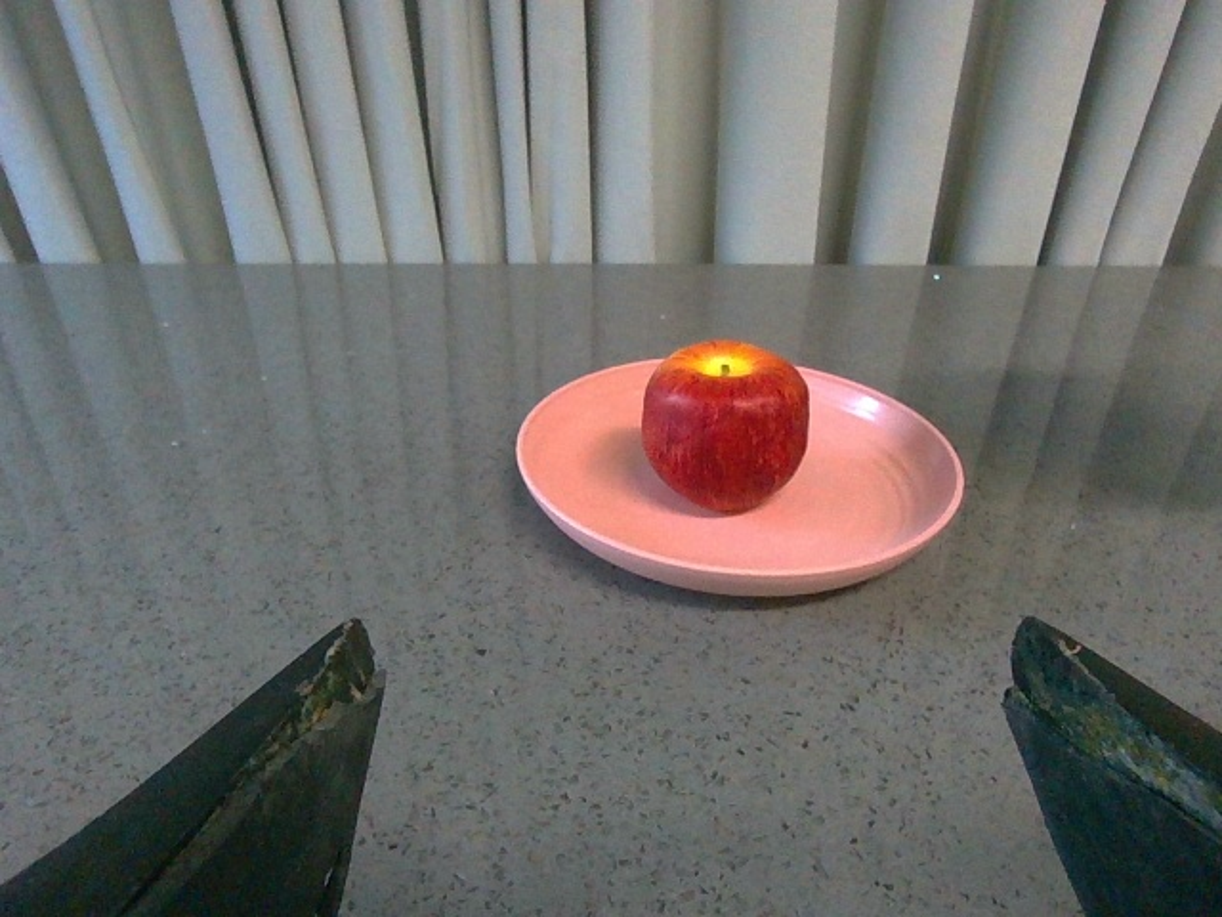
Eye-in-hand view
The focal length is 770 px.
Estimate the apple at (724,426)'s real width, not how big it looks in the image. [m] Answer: about 0.069 metres
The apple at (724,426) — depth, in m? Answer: about 0.298 metres
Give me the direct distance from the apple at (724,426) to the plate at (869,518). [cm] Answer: about 8.4 centimetres
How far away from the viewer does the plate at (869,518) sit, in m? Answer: about 0.330 metres
